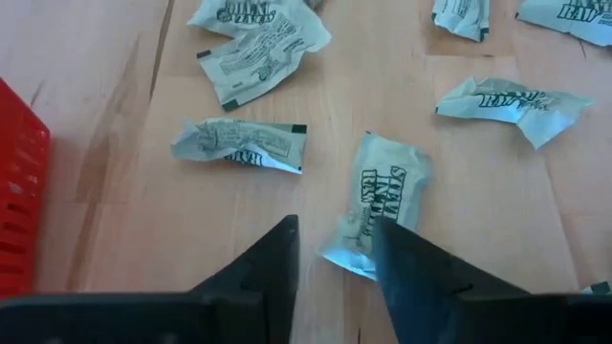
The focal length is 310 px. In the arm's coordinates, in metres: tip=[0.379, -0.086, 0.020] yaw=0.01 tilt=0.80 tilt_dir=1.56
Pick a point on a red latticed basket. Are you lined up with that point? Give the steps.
Red latticed basket: pixel (24, 132)
Spot straight below the gripper: (334, 235)
Error right in the image ≈ -0.121 m
Error up in the image ≈ 0.036 m
Image right, in the arm's axes = (cos(yaw), sin(yaw)) = (cos(0.01), sin(0.01)) = (1.000, 0.010)
Image up, in the arm's axes = (-sin(yaw), cos(yaw)) = (-0.010, 1.000)
Move = error right × image right + error up × image up = -0.121 × (1.000, 0.010) + 0.036 × (-0.010, 1.000) = (-0.121, 0.035) m
New position = tip + move = (0.379, -0.086) + (-0.121, 0.035) = (0.258, -0.051) m
Distance to move = √((-0.121)² + 0.035²) = 0.126 m
Lined up (within 0.02 m)? 0.126 ≥ 0.02, so no
